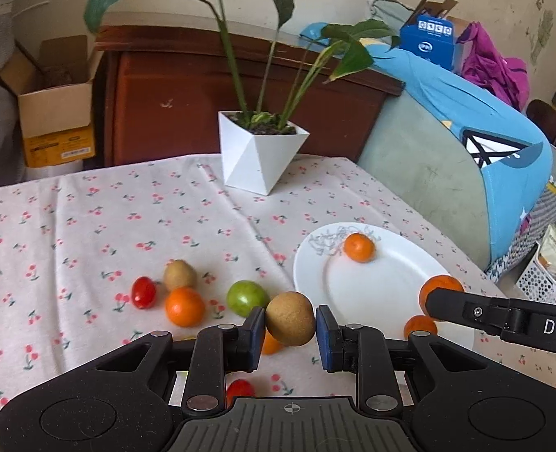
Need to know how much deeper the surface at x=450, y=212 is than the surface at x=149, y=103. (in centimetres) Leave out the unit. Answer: 12.8
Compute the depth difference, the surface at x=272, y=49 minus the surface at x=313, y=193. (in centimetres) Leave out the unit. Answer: -9.9
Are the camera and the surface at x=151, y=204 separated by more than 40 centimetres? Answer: no
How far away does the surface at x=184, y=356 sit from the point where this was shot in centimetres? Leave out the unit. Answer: 8.9
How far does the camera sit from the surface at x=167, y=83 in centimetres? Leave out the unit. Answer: 31.9
